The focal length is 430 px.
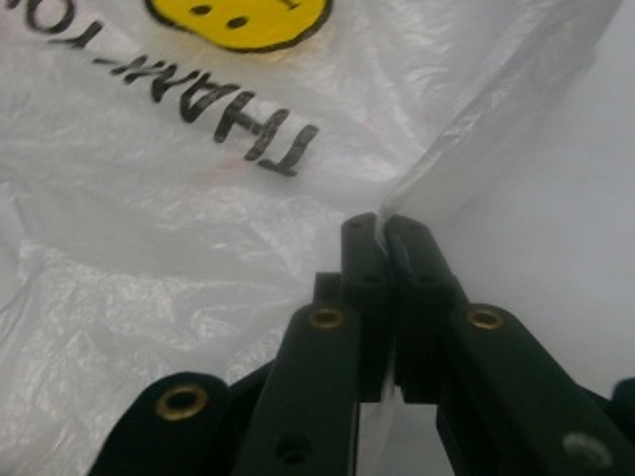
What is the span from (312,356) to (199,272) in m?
0.103

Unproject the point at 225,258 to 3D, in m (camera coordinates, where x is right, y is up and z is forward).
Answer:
(-0.034, -0.008, 0.161)

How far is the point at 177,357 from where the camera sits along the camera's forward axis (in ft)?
0.458

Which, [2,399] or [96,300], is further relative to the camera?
[96,300]

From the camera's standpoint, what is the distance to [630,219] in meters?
0.148

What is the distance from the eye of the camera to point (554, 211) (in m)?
0.155

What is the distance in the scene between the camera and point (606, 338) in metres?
0.127

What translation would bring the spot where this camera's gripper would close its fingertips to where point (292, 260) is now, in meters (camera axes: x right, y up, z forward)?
(-0.025, -0.001, 0.039)

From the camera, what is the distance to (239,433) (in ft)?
0.205

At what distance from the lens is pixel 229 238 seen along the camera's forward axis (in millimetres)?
164

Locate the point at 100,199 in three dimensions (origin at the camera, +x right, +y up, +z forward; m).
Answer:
(-0.089, 0.016, 0.183)

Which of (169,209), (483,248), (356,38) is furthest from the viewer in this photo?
(356,38)

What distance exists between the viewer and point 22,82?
0.215m

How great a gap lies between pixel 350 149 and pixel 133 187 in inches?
3.56

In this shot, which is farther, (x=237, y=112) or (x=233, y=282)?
(x=237, y=112)

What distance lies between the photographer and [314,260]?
0.482ft

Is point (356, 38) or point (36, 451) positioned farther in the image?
point (356, 38)

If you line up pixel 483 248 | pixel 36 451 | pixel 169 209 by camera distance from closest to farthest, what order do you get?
1. pixel 36 451
2. pixel 483 248
3. pixel 169 209

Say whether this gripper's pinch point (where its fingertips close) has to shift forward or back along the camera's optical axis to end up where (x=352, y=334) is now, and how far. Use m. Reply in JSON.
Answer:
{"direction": "back", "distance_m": 0.043}

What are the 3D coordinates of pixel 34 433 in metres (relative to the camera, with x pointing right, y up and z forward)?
(-0.080, -0.055, 0.127)

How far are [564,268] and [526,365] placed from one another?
10.0cm

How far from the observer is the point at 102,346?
14.7 cm

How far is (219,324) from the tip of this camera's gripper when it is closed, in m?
0.062

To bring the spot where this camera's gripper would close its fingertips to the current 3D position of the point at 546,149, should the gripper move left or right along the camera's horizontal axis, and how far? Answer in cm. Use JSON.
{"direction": "right", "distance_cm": 7.8}

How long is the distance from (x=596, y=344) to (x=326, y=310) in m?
0.101

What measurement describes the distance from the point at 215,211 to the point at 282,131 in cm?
4.4

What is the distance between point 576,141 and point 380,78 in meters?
0.088
